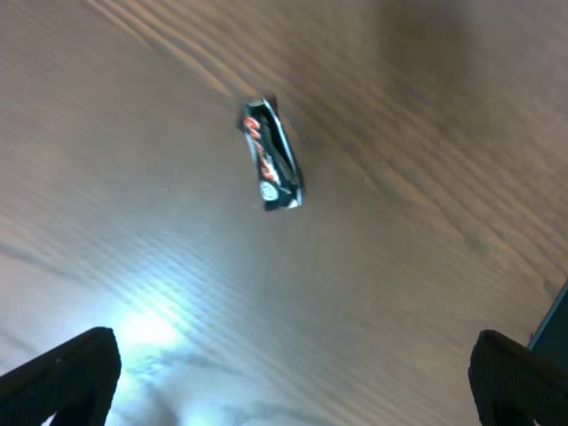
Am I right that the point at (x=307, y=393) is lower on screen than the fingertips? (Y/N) Y.
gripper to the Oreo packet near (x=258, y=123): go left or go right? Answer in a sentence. For alignment with the Oreo packet near (x=258, y=123), the direction of travel is left.
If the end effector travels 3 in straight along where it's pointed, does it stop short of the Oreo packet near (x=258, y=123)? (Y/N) Y.
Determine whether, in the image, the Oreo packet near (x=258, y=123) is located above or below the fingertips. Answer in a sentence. In the image, the Oreo packet near (x=258, y=123) is above the fingertips.
